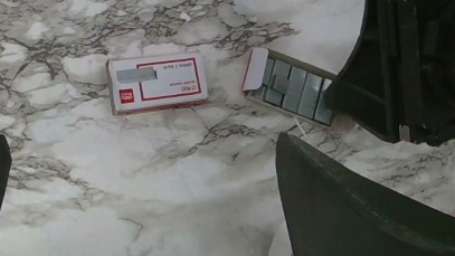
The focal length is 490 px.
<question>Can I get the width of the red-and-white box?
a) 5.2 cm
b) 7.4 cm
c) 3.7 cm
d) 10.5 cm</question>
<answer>c</answer>
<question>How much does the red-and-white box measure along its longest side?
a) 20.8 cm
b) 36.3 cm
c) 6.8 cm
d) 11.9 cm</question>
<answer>c</answer>
